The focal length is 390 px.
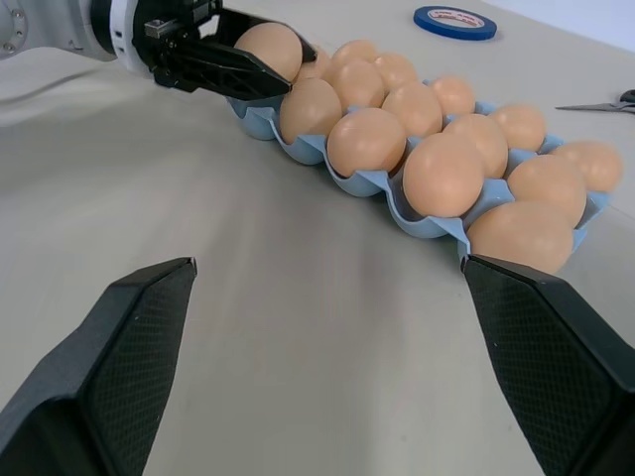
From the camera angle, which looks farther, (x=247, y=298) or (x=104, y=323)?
(x=247, y=298)

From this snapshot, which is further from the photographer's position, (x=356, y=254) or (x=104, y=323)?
(x=356, y=254)

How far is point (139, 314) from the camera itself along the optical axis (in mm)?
70

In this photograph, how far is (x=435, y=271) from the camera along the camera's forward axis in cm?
21.6

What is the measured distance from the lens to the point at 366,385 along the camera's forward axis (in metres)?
0.164

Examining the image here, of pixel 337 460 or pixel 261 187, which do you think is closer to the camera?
pixel 337 460

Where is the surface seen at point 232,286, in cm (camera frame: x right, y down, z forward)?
(-3.9, 2.4, 19.5)

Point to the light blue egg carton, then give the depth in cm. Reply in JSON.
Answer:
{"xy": [430, 226], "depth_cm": 21.1}

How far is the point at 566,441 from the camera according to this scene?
64 millimetres

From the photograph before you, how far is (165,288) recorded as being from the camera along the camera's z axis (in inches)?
3.25

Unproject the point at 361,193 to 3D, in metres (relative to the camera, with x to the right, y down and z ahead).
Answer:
(0.031, -0.026, 0.240)

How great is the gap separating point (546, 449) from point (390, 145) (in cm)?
18.1

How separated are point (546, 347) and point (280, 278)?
14.5 cm

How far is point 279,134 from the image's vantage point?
0.266m

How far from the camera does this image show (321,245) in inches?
8.78

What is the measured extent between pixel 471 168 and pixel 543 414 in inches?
6.28

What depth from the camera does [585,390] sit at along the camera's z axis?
60mm
